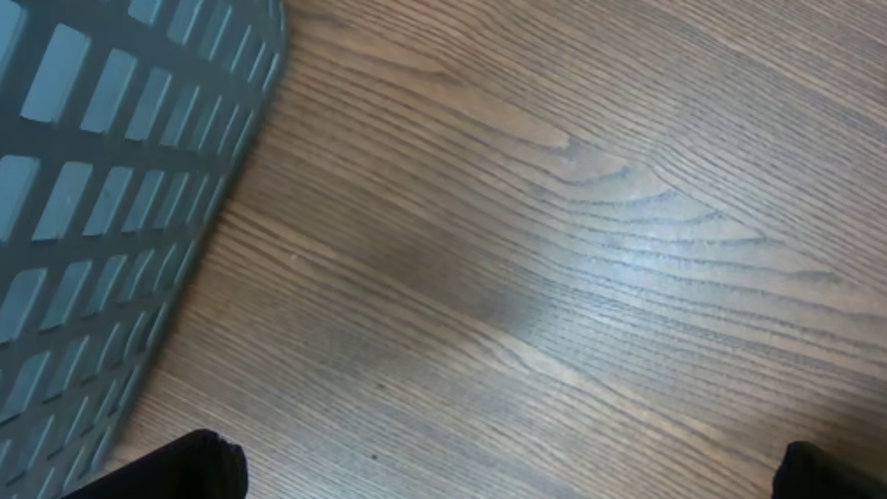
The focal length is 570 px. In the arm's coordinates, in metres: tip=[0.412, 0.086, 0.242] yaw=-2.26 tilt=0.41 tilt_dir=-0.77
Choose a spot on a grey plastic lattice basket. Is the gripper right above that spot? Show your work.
Grey plastic lattice basket: pixel (60, 157)
Spot straight below the gripper: (486, 300)
Error right in the image ~ -0.127 m
Error up in the image ~ 0.060 m
Image right, in the arm's axes = (cos(yaw), sin(yaw)) = (cos(-2.26), sin(-2.26)) = (-0.636, -0.772)
Image up, in the arm's axes = (-sin(yaw), cos(yaw)) = (0.772, -0.636)
Move = error right * image right + error up * image up = -0.127 * (-0.636, -0.772) + 0.060 * (0.772, -0.636) = (0.127, 0.060) m
Target = tip + move = (0.412, 0.086) + (0.127, 0.060) = (0.539, 0.146) m
Distance to move = sqrt(0.127**2 + 0.060**2) = 0.140 m
Lined up (within 0.02 m)? 0.140 >= 0.02, so no
